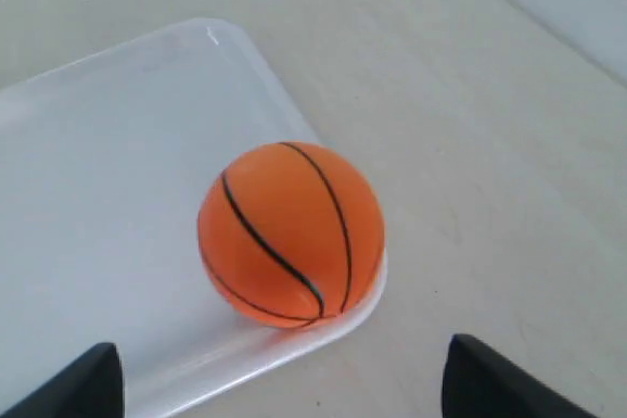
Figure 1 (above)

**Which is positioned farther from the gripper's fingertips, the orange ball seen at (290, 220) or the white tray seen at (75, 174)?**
The white tray

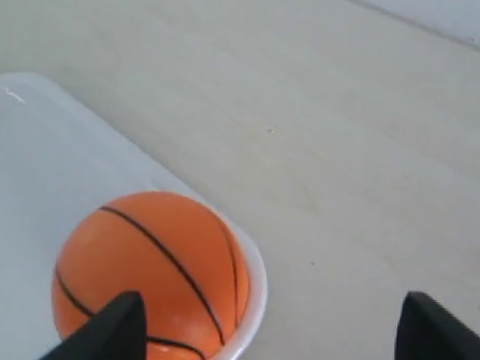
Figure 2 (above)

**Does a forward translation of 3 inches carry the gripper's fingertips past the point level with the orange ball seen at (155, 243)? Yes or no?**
Yes

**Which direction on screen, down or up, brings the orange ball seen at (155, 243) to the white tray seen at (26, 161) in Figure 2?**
Up

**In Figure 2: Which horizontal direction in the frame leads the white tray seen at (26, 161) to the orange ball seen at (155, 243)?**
Right

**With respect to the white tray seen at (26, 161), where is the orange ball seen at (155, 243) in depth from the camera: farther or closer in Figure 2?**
Closer

